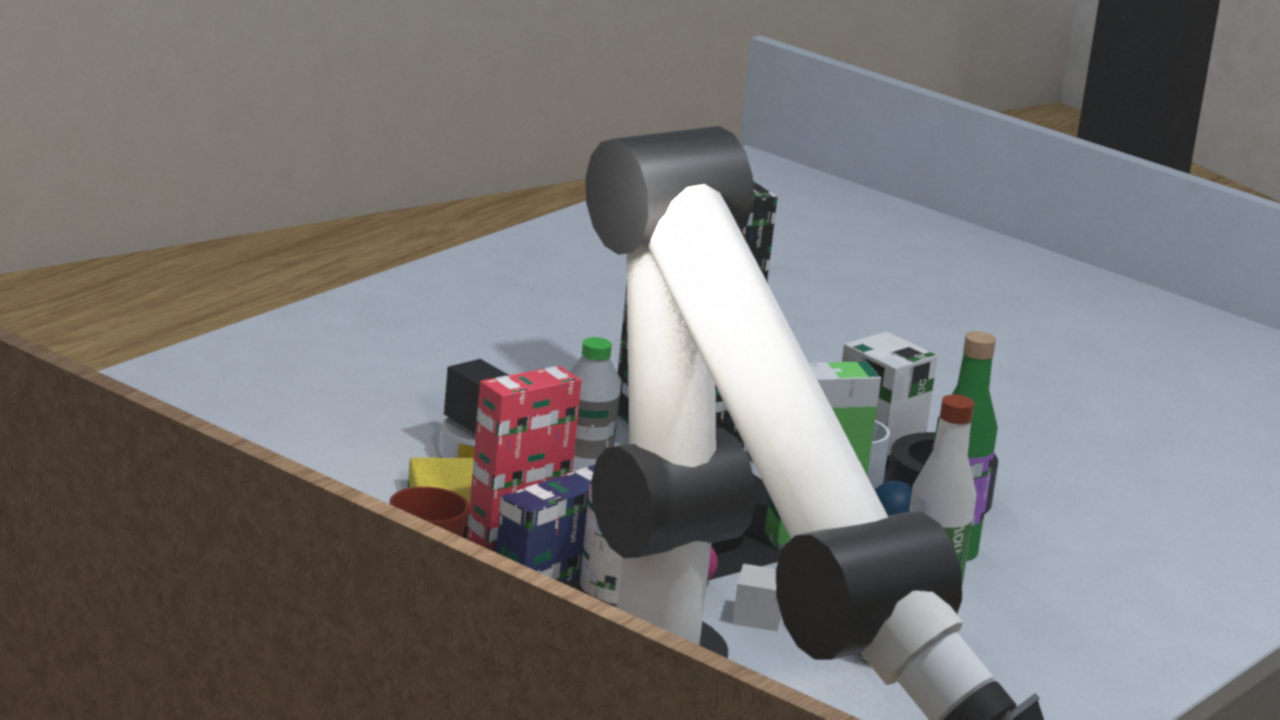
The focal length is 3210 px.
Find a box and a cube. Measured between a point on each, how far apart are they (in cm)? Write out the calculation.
Box: pixel (520, 440), depth: about 304.5 cm
Cube: pixel (757, 599), depth: about 300.9 cm
Difference in the image plane: about 26.8 cm
Depth difference = 304.5 - 300.9 = 3.6 cm
Distance = sqrt(difference in the image plane^2 + depth difference^2) = sqrt(26.8^2 + 3.6^2) = 27.0 cm
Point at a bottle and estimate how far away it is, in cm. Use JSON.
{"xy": [595, 401], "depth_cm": 326.8}
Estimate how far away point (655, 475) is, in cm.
278.3
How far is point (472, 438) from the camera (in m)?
3.263
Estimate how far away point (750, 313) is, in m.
2.648
